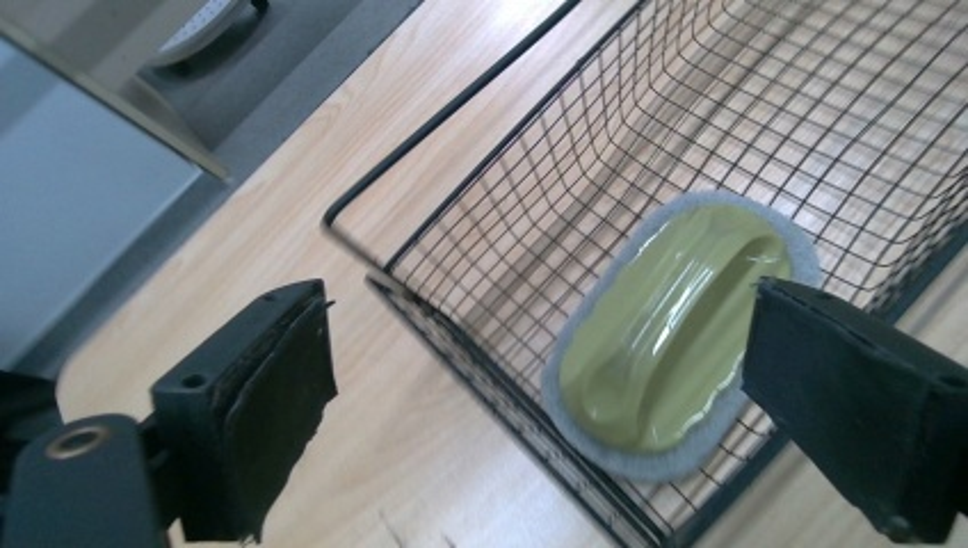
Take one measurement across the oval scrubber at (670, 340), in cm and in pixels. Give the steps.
True size ≈ 13.3 cm
Edges: (591, 460), (761, 205)
Size in the image = √((761 − 591)² + (460 − 205)²) = 306 px
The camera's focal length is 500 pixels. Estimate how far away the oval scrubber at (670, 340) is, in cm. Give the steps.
Distance from the camera = focal length × true size / size in the image = 500 × 13.3 / 306 = 21.7 cm
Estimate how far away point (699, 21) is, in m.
0.293
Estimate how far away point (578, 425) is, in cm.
21.2
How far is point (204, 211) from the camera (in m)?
1.324
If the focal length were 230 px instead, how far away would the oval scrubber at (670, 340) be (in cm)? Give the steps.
Distance from the camera = focal length × true size / size in the image = 230 × 13.3 / 306 = 10.0 cm
